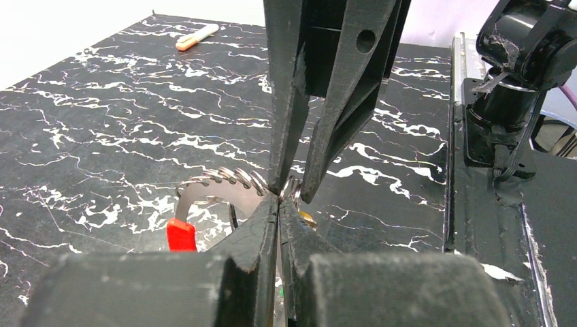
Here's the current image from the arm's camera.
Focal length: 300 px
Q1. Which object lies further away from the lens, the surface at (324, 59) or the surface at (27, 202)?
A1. the surface at (27, 202)

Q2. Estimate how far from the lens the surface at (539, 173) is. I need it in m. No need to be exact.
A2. 0.32 meters

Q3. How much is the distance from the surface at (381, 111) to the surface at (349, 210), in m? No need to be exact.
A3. 0.18 meters

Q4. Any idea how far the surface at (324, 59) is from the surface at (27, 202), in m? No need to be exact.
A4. 0.36 meters

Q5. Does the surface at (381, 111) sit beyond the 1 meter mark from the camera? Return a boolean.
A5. false

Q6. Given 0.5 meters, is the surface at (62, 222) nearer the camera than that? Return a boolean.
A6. true

